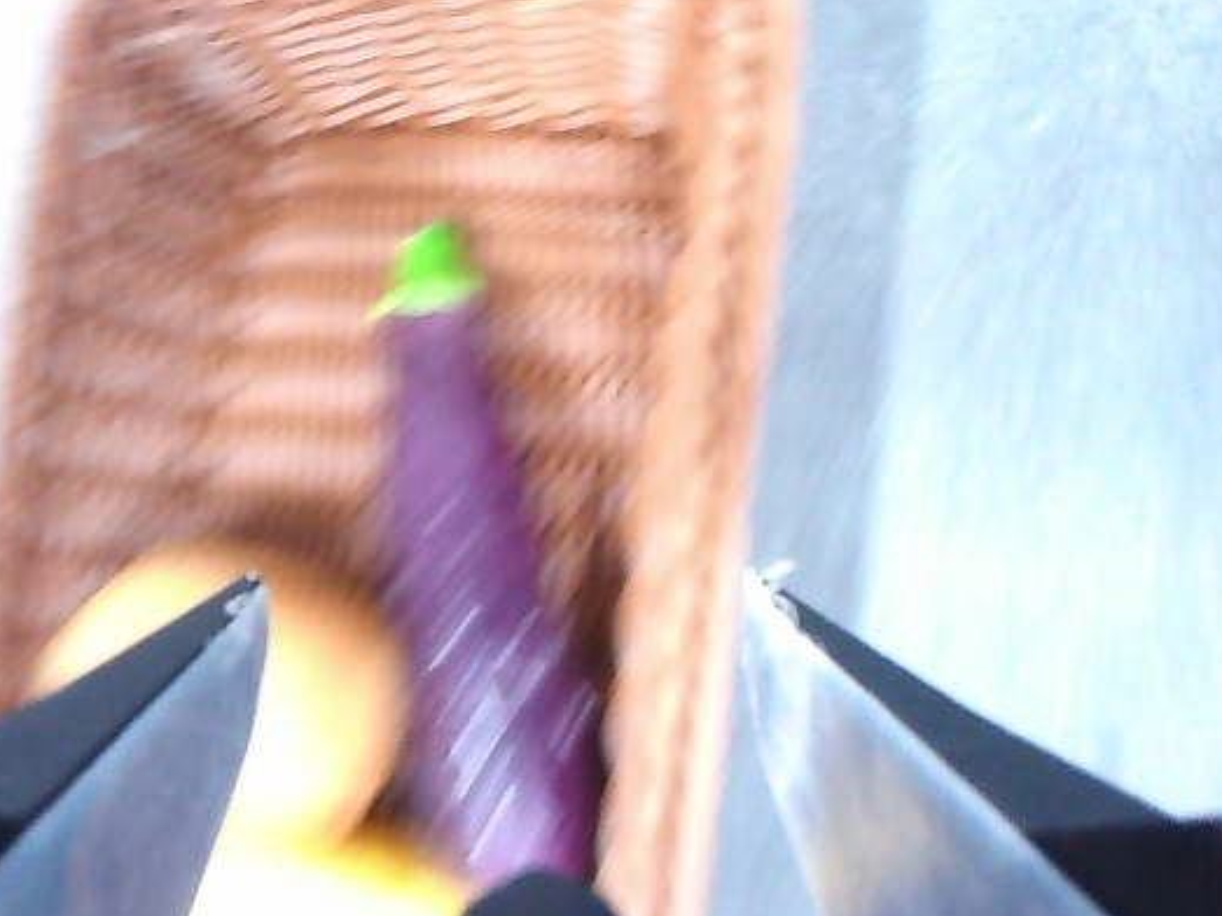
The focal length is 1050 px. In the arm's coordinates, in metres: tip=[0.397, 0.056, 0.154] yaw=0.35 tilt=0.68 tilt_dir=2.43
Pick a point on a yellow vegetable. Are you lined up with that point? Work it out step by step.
Yellow vegetable: pixel (323, 900)
Going straight down, the gripper lands at: (671, 612)
Error right in the image ~ 0.019 m, after correcting for the viewing angle (in raw pixels, the point is left of the landing spot)
Error up in the image ~ -0.016 m
Image right, in the arm's axes = (cos(yaw), sin(yaw)) = (cos(0.35), sin(0.35)) = (0.939, 0.343)
Image up, in the arm's axes = (-sin(yaw), cos(yaw)) = (-0.343, 0.939)
Move = error right * image right + error up * image up = 0.019 * (0.939, 0.343) + (-0.016) * (-0.343, 0.939) = (0.023, -0.009) m
Target = tip + move = (0.397, 0.056) + (0.023, -0.009) = (0.420, 0.047) m
Distance to move = sqrt(0.023**2 + (-0.009)**2) = 0.025 m
Lined up (within 0.02 m)? 0.025 >= 0.02, so no
